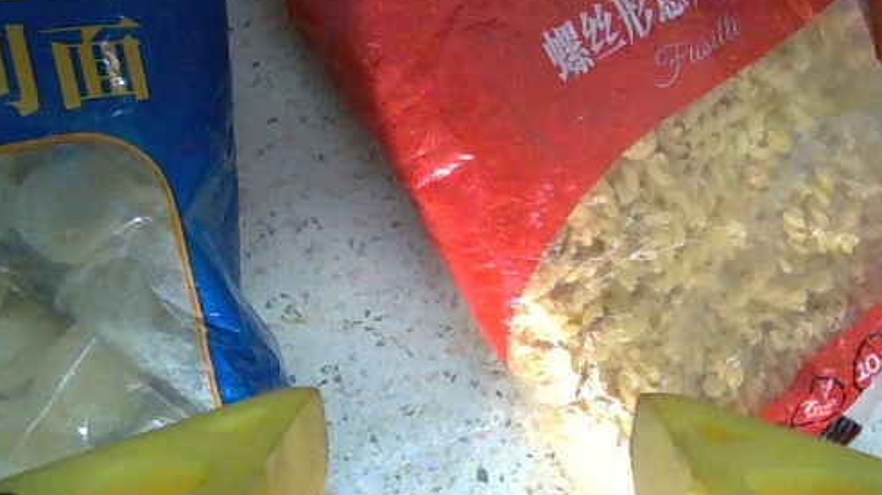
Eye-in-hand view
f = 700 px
Q1. If the red bag located at (648, 156) were pushed a little toward the right edge of the frame, would it get farther from the centre?
1: yes 2: no
A1. 1: yes

Q2. Would the test x < width / 2 evaluate to true for the red bag located at (648, 156)?
1: no 2: yes
A2. 1: no

